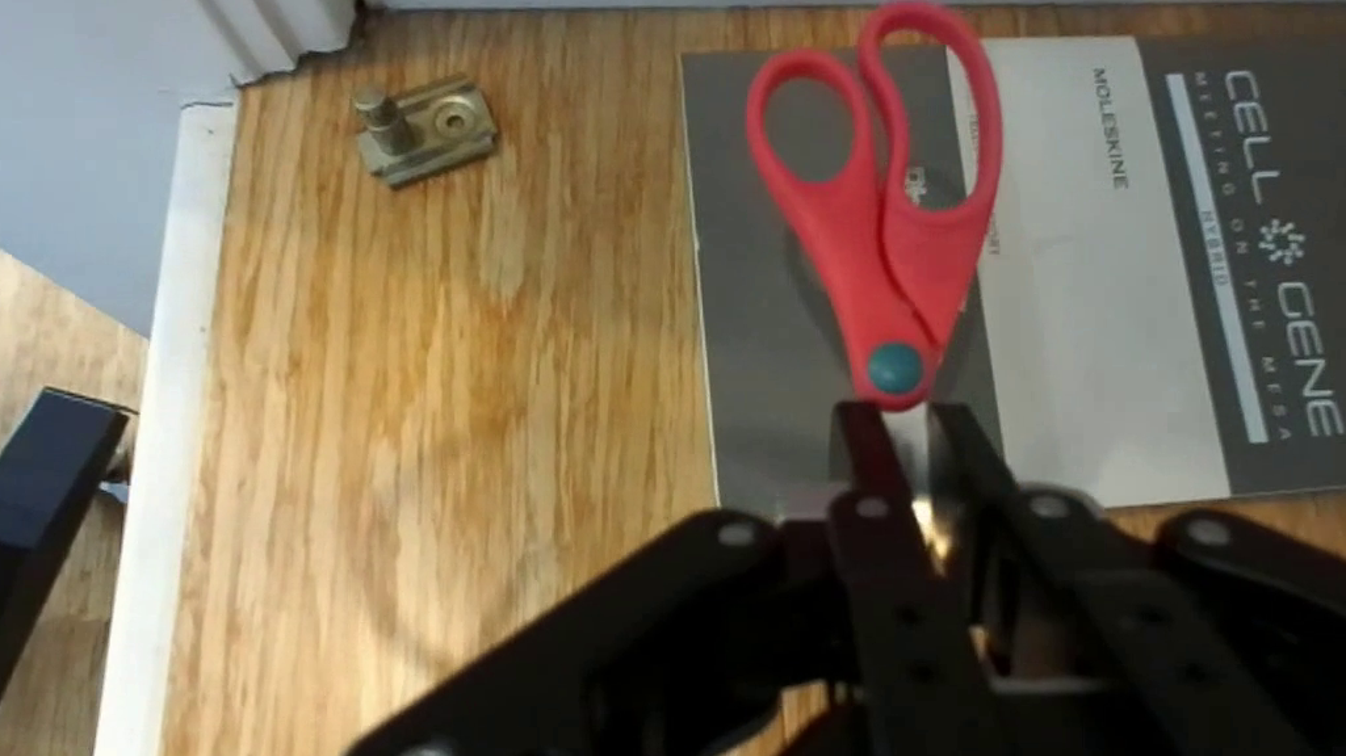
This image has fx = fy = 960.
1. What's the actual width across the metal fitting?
about 1.4 inches
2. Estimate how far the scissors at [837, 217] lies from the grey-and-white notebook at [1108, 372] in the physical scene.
about 4.0 inches
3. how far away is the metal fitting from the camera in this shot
about 10.0 inches
